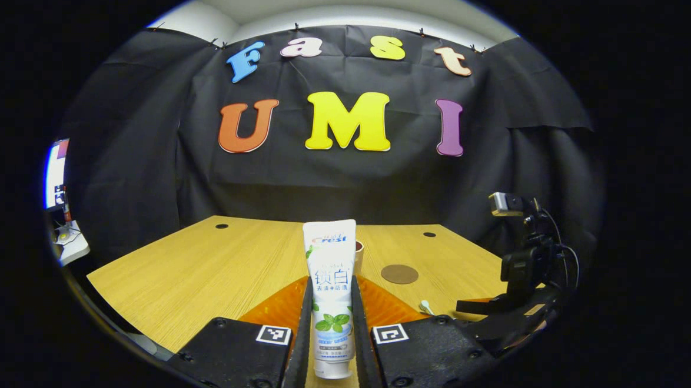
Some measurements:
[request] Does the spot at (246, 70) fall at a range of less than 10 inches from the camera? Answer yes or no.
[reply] no
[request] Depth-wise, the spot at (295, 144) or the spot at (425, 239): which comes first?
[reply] the spot at (425, 239)
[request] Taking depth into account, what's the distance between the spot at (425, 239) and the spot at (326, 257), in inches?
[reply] roughly 23.5 inches
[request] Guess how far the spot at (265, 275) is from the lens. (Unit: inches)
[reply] roughly 13.3 inches
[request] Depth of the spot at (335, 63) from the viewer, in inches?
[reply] roughly 26.0 inches
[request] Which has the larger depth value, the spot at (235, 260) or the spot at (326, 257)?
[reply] the spot at (235, 260)
